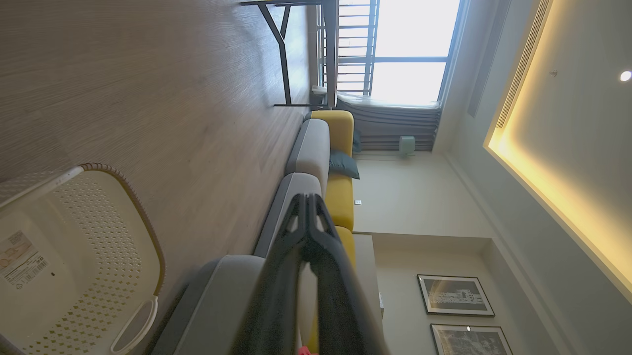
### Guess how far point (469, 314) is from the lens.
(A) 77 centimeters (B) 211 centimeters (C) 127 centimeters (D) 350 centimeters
(B)

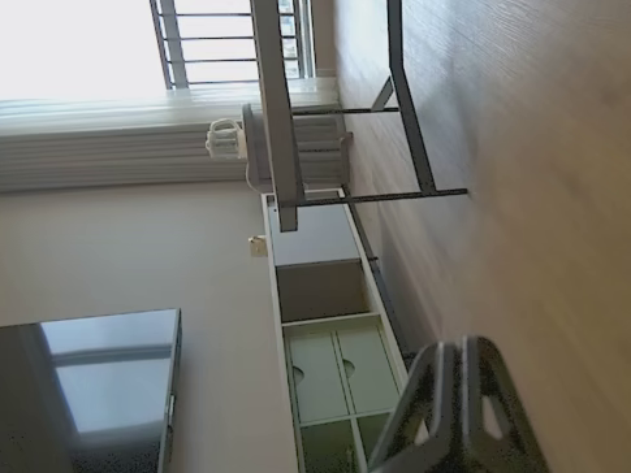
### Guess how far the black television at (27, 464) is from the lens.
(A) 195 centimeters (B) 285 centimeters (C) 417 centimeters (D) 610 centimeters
(A)

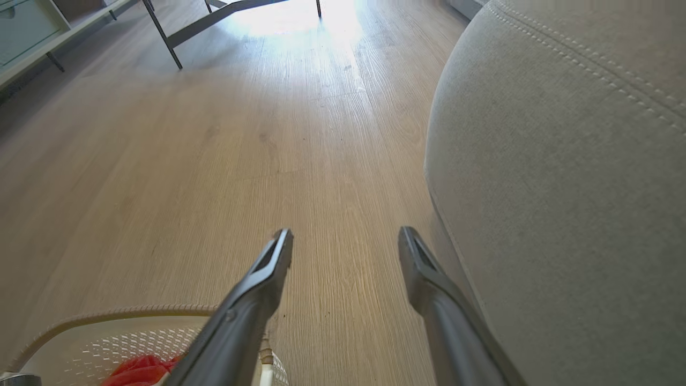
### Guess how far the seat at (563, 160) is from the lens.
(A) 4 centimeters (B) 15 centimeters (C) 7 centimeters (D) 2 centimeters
(B)

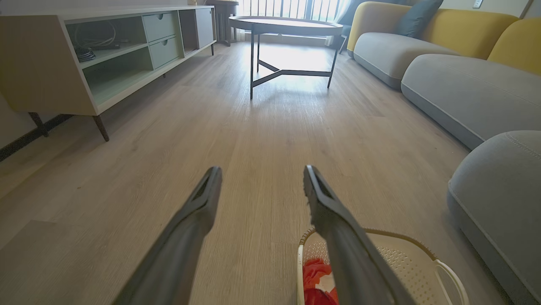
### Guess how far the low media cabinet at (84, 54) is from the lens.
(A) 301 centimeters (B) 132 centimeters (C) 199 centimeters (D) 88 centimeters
(D)

